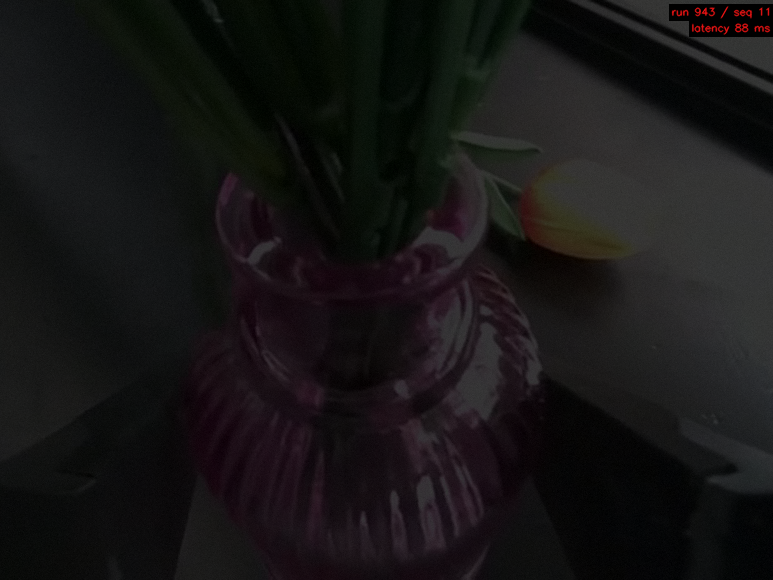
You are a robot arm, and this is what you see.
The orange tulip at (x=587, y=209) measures 48 mm across.
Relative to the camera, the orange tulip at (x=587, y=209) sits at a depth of 190 mm.
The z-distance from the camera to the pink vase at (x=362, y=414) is 77 mm.
